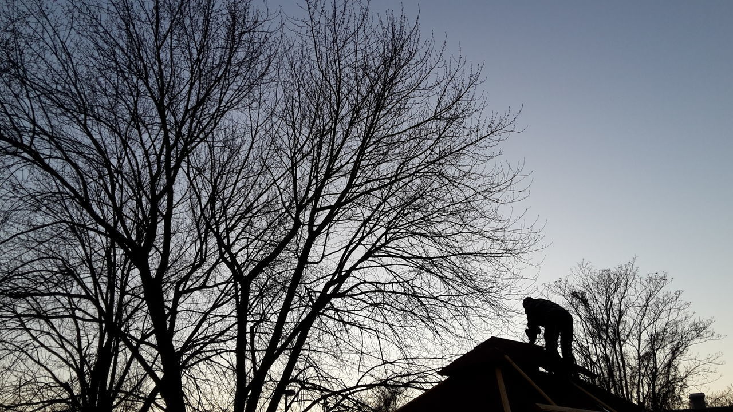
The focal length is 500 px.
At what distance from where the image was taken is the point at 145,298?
26.8 ft

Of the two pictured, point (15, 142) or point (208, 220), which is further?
point (208, 220)

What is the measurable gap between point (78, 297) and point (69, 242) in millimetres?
1284

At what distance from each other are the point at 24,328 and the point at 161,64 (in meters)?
4.59

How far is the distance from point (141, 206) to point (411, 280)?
4675 millimetres

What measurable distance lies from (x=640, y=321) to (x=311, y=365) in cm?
2521

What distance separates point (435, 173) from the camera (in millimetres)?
9320

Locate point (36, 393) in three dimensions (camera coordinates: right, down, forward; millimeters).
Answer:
(-4874, 2777, 7383)

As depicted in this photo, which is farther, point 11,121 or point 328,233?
point 328,233

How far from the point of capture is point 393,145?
955 cm

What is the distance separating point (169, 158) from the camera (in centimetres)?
816

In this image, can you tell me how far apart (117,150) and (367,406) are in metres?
5.92

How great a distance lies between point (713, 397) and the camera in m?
33.5

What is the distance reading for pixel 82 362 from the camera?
8227 mm

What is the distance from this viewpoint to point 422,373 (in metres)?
8.02

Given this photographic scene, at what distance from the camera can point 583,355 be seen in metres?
27.9

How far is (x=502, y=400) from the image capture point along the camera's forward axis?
7.11m

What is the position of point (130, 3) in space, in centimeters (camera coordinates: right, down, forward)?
(-398, -342, 844)

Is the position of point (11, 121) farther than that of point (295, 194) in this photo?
No

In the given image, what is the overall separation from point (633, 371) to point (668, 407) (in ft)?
8.47

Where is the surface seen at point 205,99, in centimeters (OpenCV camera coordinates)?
(-277, -184, 859)
